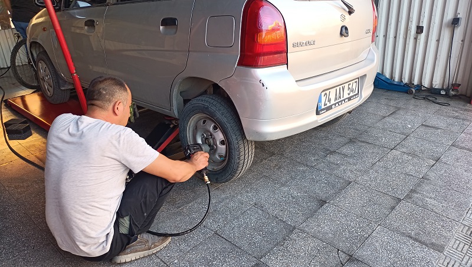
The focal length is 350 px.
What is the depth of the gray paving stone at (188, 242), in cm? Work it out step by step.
Edges: (155, 256), (215, 231)
True span ≈ 38.4 cm
Span in pixels = sqrt((215 - 155)^2 + (256 - 231)^2) = 65 px
Distance from the camera = focal length * true span / span in pixels = 350 * 38.4 / 65 = 206.8 cm
